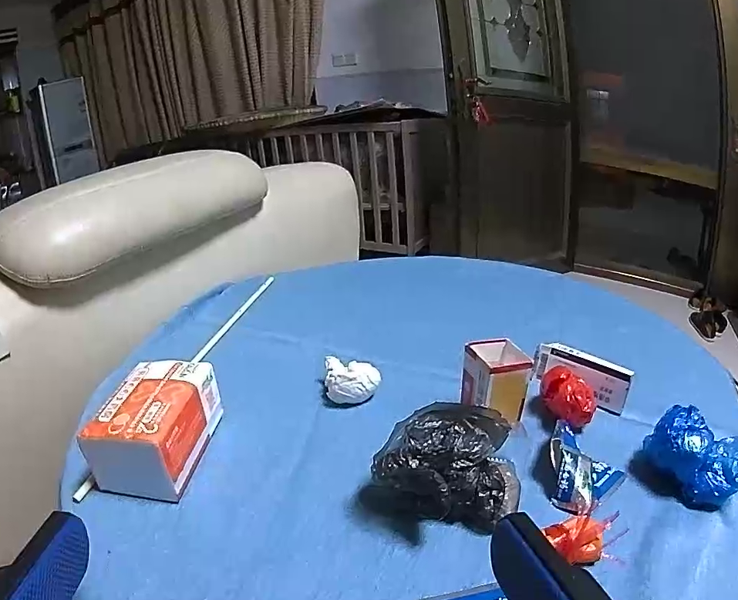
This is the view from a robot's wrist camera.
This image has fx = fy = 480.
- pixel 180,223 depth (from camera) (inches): 28
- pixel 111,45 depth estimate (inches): 129
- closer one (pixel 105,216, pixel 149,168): pixel 105,216
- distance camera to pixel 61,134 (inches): 137
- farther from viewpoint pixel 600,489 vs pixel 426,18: pixel 426,18
